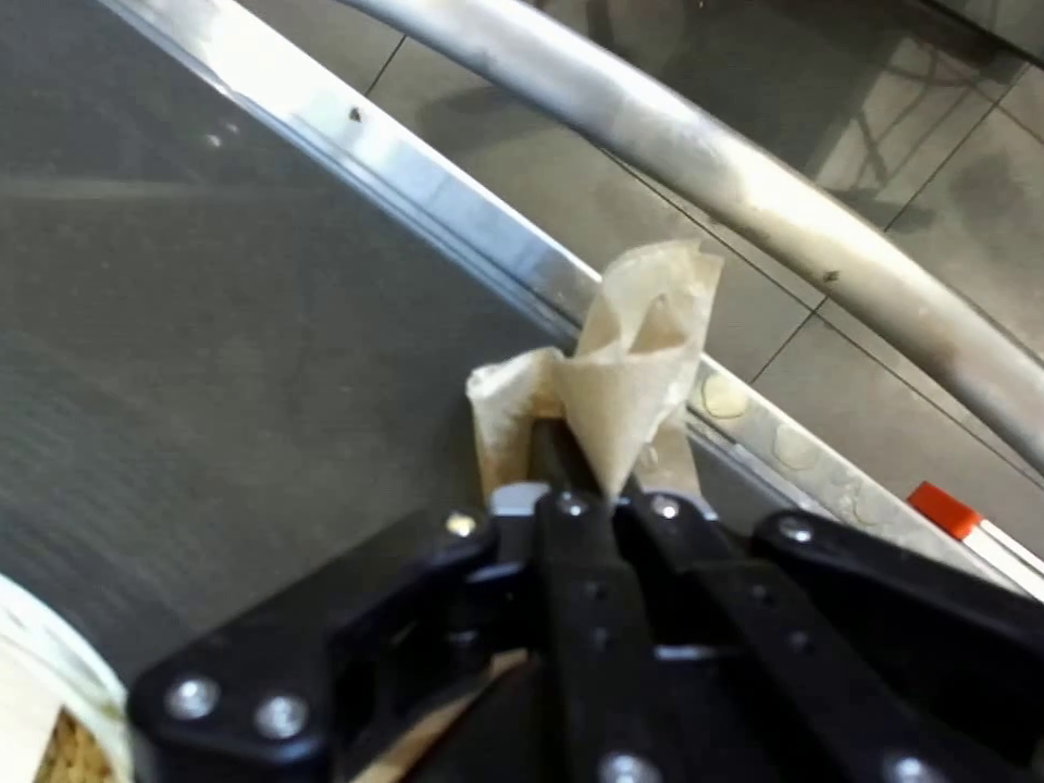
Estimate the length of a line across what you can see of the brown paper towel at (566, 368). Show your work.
Real size ≈ 4.2 cm
Opposite edges: (480, 367), (695, 371)
Size in pixels = √((695 - 480)² + (371 - 367)²) = 215 px
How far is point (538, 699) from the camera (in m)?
0.087
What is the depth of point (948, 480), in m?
1.045
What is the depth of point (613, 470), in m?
0.137
